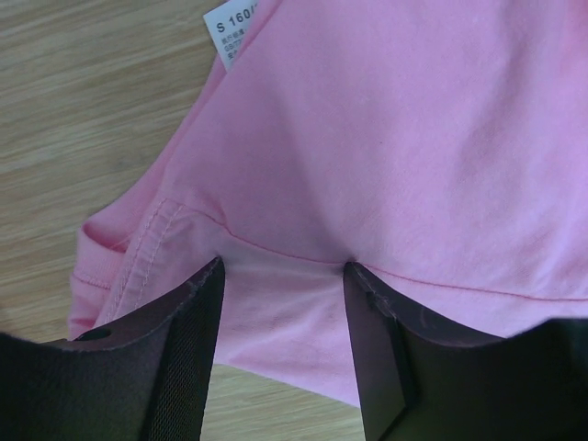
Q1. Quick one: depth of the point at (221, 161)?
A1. It's roughly 14.0 centimetres from the lens.

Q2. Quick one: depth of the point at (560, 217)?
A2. It's roughly 14.6 centimetres from the lens.

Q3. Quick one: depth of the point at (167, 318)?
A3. It's roughly 8.5 centimetres from the lens.

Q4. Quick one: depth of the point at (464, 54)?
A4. It's roughly 12.8 centimetres from the lens.

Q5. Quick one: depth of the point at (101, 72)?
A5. It's roughly 12.9 centimetres from the lens.

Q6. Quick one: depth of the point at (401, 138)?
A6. It's roughly 13.8 centimetres from the lens.

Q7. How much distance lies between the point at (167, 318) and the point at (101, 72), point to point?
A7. My estimate is 9.8 centimetres.

